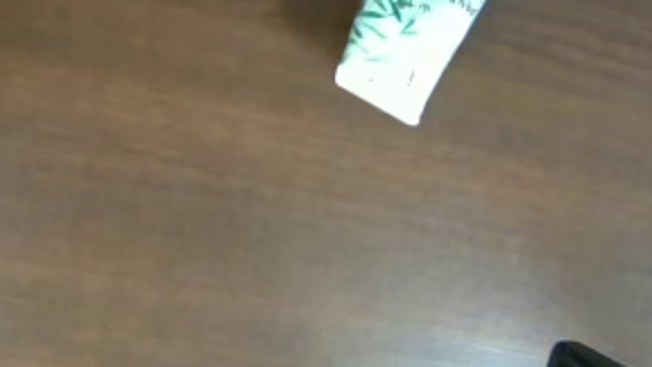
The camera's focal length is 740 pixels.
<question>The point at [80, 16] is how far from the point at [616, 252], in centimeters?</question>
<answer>34.5 cm.</answer>
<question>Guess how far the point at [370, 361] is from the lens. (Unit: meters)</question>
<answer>0.453 m.</answer>
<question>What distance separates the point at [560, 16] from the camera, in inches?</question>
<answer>17.9 in.</answer>
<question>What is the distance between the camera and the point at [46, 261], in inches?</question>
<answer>15.8 in.</answer>
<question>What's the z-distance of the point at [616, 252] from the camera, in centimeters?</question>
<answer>48.0 cm.</answer>
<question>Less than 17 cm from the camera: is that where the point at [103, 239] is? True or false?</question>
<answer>False.</answer>
